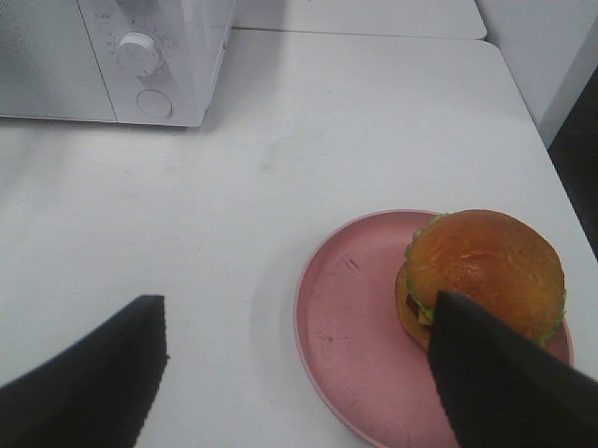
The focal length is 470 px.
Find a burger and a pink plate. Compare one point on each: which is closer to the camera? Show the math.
Burger: at (481, 276), depth ≈ 28.2 cm
Pink plate: at (347, 317), depth ≈ 37.5 cm
Compare the depths: 28.2 < 37.5
Closer to the camera: burger
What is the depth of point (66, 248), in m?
0.425
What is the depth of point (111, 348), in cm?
8.9
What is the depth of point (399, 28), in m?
0.702
